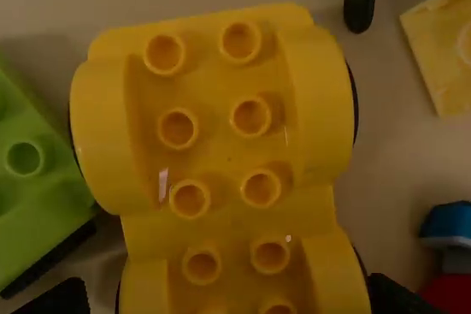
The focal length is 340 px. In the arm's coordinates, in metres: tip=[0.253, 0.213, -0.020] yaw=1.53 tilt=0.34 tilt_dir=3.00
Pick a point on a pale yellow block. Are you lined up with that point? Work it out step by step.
Pale yellow block: at (456, 46)
Going straight down, the gripper lands at: (226, 294)
Gap right in the image ~ 0.063 m
Gap up in the image ~ 0.069 m
Image right, in the arm's axes = (cos(yaw), sin(yaw)) = (cos(1.53), sin(1.53)) = (0.041, 0.999)
Image up, in the arm's axes = (-sin(yaw), cos(yaw)) = (-0.999, 0.041)
Move = gap right * image right + gap up * image up = 0.063 * (0.041, 0.999) + 0.069 * (-0.999, 0.041) = (-0.066, 0.066) m
Target = tip + move = (0.253, 0.213) + (-0.066, 0.066) = (0.187, 0.279) m
Length of the move = sqrt((-0.066)**2 + 0.066**2) = 0.093 m
Lined up (within 0.02 m)? 0.093 >= 0.02, so no
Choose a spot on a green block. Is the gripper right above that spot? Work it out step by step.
Green block: at (8, 170)
Going straight down, the gripper lands at: (226, 294)
Gap right in the image ~ -0.052 m
Gap up in the image ~ 0.037 m
Image right, in the arm's axes = (cos(yaw), sin(yaw)) = (cos(1.53), sin(1.53)) = (0.041, 0.999)
Image up, in the arm's axes = (-sin(yaw), cos(yaw)) = (-0.999, 0.041)
Move = gap right * image right + gap up * image up = -0.052 * (0.041, 0.999) + 0.037 * (-0.999, 0.041) = (-0.039, -0.050) m
Target = tip + move = (0.253, 0.213) + (-0.039, -0.050) = (0.214, 0.163) m
Length of the move = sqrt((-0.039)**2 + (-0.050)**2) = 0.063 m
Lined up (within 0.02 m)? 0.063 >= 0.02, so no
